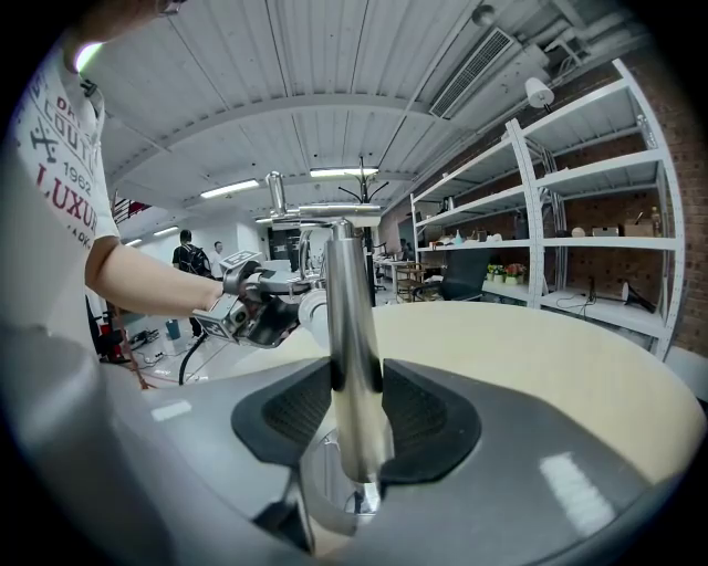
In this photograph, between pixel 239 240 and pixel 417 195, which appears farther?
pixel 239 240

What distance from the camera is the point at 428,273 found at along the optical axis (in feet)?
8.22

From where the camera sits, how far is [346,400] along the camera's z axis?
0.09m

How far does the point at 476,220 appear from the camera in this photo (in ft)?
6.44

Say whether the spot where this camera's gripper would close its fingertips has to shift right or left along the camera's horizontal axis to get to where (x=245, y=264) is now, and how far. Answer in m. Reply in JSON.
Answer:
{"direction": "left", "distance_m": 0.158}

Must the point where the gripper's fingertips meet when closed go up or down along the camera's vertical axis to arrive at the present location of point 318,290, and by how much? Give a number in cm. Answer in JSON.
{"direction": "up", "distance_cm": 3.7}

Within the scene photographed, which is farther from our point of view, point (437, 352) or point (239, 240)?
point (239, 240)

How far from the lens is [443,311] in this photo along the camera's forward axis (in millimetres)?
565

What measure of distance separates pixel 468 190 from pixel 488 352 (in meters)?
2.57

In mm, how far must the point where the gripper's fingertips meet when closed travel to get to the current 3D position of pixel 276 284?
155

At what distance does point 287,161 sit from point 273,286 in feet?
10.97

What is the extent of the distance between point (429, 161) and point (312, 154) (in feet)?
7.48

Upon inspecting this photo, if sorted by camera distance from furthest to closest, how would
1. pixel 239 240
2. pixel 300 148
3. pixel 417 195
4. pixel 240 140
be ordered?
pixel 239 240
pixel 417 195
pixel 300 148
pixel 240 140

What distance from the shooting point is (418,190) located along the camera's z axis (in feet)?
11.27

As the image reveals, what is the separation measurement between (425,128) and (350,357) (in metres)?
3.10

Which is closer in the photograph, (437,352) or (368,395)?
(368,395)

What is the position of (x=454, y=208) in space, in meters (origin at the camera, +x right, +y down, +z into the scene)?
(1.184, -0.856, 1.776)

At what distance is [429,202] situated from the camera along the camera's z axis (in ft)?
8.69

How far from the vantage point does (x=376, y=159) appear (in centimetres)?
278.2

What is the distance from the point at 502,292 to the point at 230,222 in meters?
5.85

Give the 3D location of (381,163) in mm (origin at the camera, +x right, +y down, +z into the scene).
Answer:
(487, -2316, 2932)

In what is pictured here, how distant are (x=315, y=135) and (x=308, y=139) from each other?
0.496 feet

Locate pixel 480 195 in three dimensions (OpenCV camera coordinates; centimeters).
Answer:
(165.8, -112.0, 179.3)

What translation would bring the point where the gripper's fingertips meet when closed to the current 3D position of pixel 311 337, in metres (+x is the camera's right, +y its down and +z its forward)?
(-0.124, 0.119, 0.353)

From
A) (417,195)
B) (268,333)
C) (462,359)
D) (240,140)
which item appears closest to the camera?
(268,333)

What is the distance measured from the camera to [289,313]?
24.2cm

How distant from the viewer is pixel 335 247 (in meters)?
0.09
